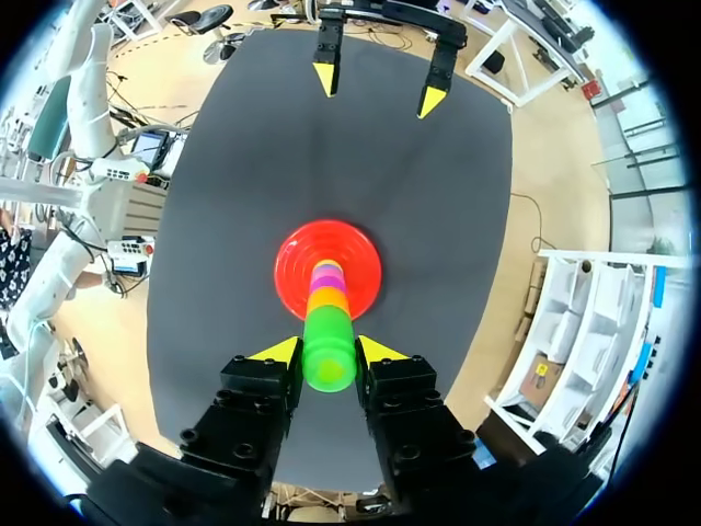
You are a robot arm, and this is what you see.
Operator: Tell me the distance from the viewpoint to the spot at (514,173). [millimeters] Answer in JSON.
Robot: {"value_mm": 1139}
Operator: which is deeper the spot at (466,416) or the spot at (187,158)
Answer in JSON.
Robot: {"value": "spot at (466,416)"}
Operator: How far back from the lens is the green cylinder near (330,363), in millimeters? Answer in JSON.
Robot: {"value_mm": 77}
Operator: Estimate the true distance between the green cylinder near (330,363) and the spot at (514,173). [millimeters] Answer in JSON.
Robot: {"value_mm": 1696}
